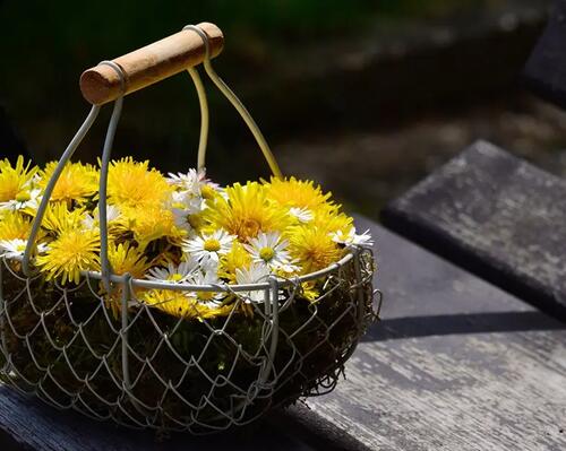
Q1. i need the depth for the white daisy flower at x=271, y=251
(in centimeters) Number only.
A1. 79.9

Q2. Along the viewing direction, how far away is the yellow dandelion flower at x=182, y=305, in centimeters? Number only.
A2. 78.7

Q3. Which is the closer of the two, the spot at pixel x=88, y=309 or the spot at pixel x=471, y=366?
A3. spot at pixel x=88, y=309

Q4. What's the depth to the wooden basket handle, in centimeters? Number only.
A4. 79.8

